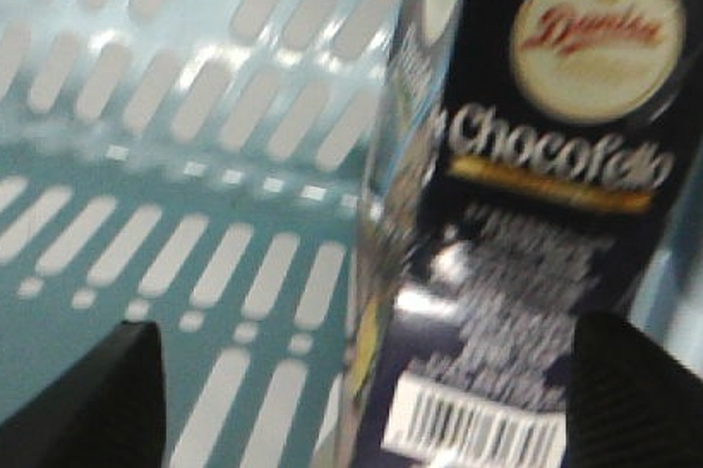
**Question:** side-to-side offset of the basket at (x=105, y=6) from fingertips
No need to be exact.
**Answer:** Left by 8 cm

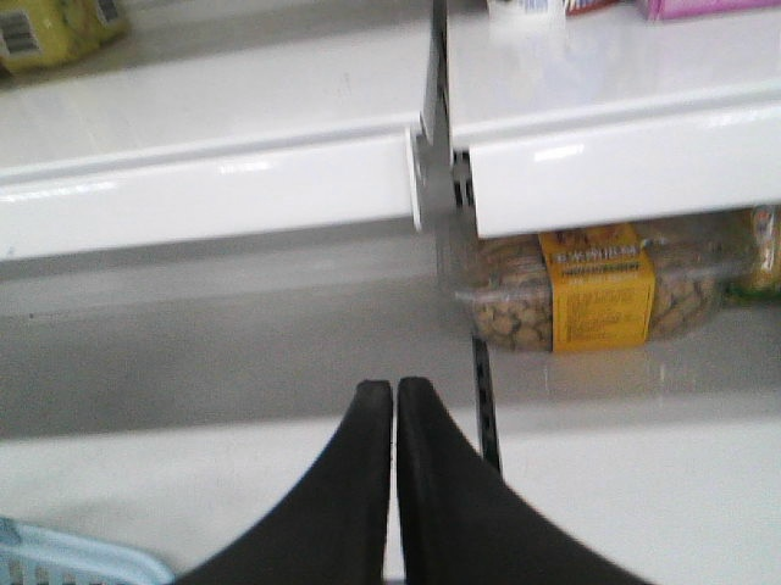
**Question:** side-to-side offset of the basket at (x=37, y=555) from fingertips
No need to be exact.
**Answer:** Left by 24 cm

